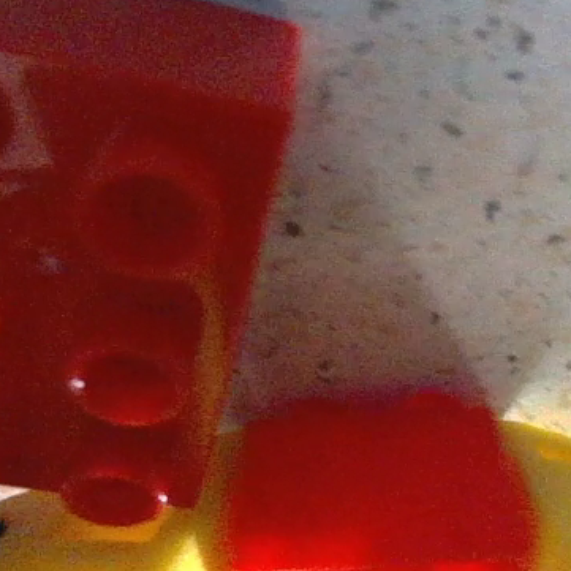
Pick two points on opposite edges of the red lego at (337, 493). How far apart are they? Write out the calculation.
Real size ≈ 3.4 cm
Endpoints: (228, 493), (527, 493)
Apparent size = 527 - 228 = 299 px
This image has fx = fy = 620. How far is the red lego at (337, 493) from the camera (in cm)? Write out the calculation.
Depth = focal length × real size / apparent size = 620 × 3.4 / 299 = 7.1 cm
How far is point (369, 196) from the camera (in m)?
0.067
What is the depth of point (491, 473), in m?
0.072
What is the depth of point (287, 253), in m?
0.071
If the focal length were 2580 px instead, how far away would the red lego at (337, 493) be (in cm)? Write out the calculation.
Depth = focal length × real size / apparent size = 2580 × 3.4 / 299 = 29.3 cm
